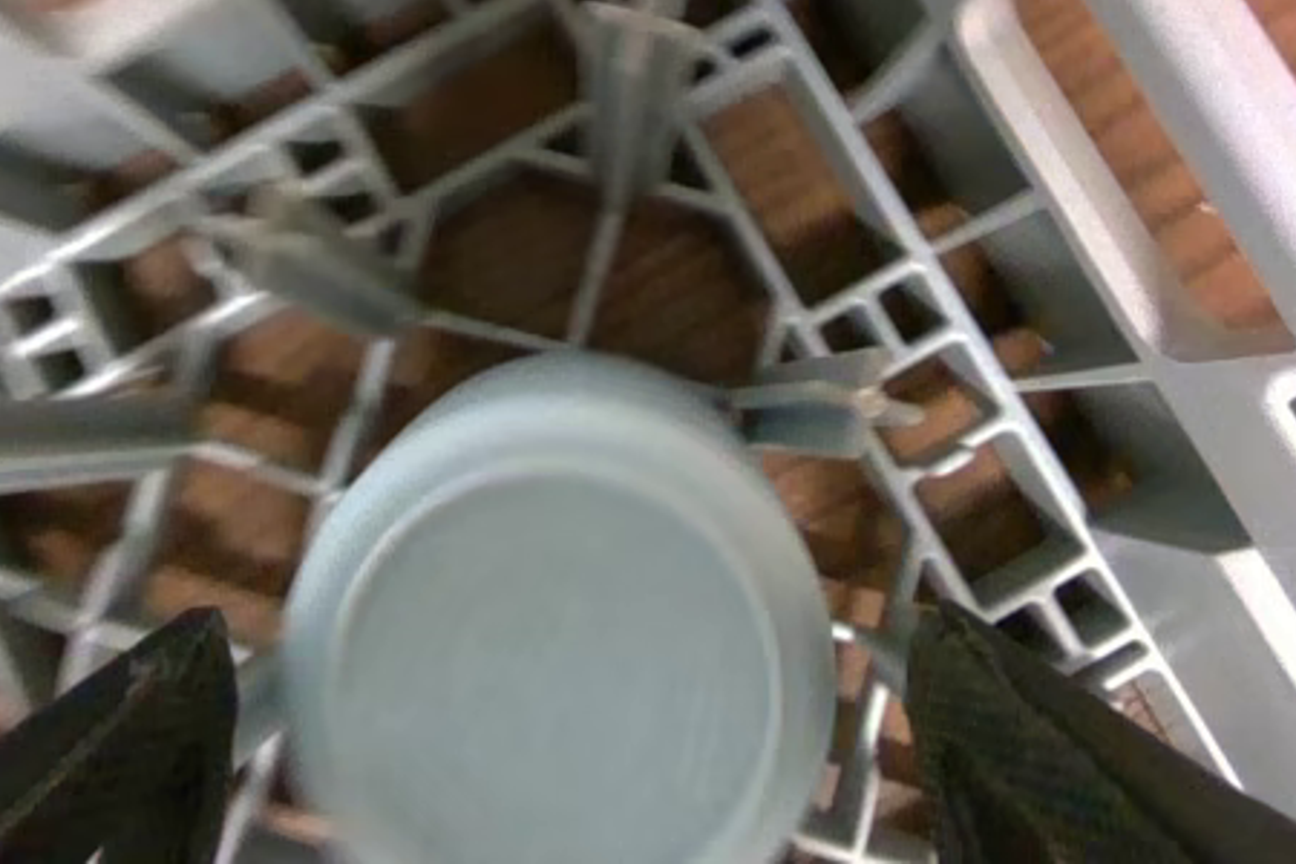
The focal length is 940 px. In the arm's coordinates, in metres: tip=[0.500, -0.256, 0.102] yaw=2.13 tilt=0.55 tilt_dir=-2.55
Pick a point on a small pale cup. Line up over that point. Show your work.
Small pale cup: pixel (557, 606)
Going straight down, the gripper lands at: (568, 684)
Offset right in the picture ≈ -0.001 m
Offset up in the picture ≈ 0.009 m
Picture right, in the arm's axes = (cos(yaw), sin(yaw)) = (cos(2.13), sin(2.13)) = (-0.531, 0.848)
Picture up, in the arm's axes = (-sin(yaw), cos(yaw)) = (-0.848, -0.531)
Move = offset right * picture right + offset up * picture up = -0.001 * (-0.531, 0.848) + 0.009 * (-0.848, -0.531) = (-0.007, -0.006) m
New position = tip + move = (0.500, -0.256) + (-0.007, -0.006) = (0.493, -0.262) m
Distance to move = sqrt((-0.007)^2 + (-0.006)^2) = 0.009 m
Already lined up (within 0.02 m)? 0.009 < 0.02, so yes
